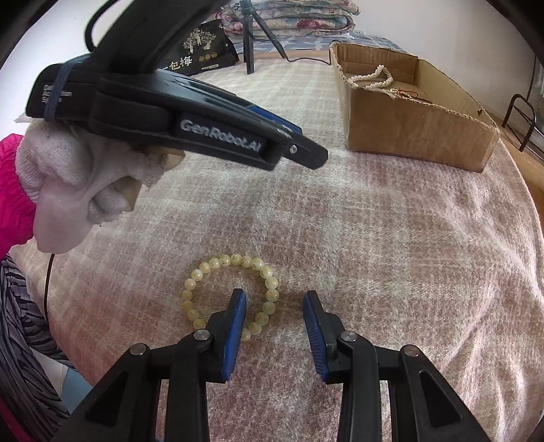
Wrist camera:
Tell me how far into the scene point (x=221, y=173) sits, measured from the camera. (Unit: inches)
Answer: Its depth is about 7 inches.
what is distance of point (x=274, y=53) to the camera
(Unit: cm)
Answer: The depth is 47 centimeters.
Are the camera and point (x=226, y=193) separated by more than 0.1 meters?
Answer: yes
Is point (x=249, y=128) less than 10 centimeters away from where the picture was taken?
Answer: yes
